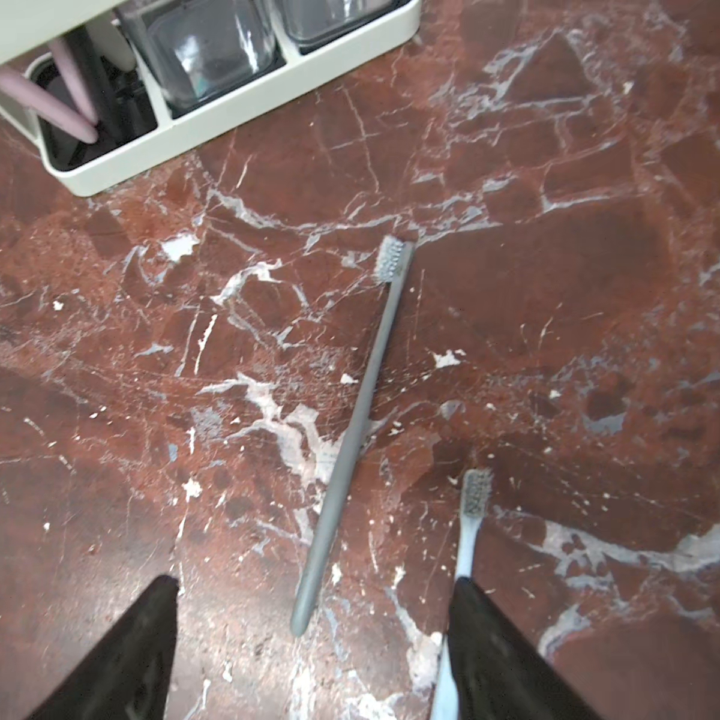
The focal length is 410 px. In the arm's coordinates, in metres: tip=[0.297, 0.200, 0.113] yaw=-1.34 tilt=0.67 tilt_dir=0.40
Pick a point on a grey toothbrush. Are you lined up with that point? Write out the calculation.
Grey toothbrush: at (396, 251)
Going straight down, the gripper lands at: (338, 522)
Gap right in the image ≈ 0.031 m
Gap up in the image ≈ 0.124 m
Image right, in the arm's axes = (cos(yaw), sin(yaw)) = (cos(-1.34), sin(-1.34)) = (0.229, -0.973)
Image up, in the arm's axes = (-sin(yaw), cos(yaw)) = (0.973, 0.229)
Move = gap right × image right + gap up × image up = 0.031 × (0.229, -0.973) + 0.124 × (0.973, 0.229) = (0.128, -0.002) m
New position = tip + move = (0.297, 0.200) + (0.128, -0.002) = (0.425, 0.198) m
Distance to move = √(0.128² + (-0.002)²) = 0.128 m
Lined up (within 0.02 m)? 0.128 ≥ 0.02, so no
